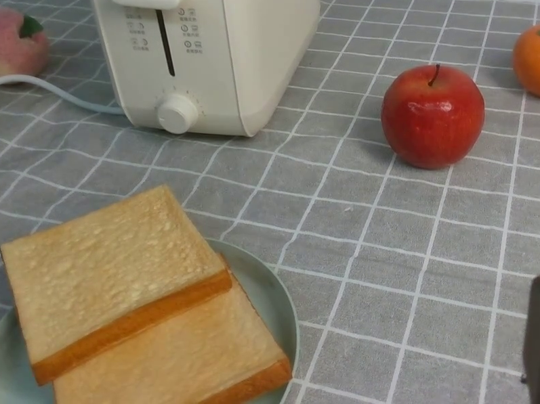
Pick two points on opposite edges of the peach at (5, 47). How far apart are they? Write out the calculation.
Real size ≈ 6.9 cm
Edges: (2, 6), (8, 73)
Size in pixels = √((8 − 2)² + (73 − 6)²) = 67 px
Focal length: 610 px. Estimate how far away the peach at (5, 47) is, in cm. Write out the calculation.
Distance from the camera = focal length × real size / size in pixels = 610 × 6.9 / 67 = 62.8 cm
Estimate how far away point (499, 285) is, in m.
0.398
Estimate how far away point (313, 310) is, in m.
0.394
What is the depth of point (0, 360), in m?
0.364
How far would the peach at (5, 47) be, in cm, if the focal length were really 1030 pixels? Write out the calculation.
Distance from the camera = focal length × real size / size in pixels = 1030 × 6.9 / 67 = 106.1 cm
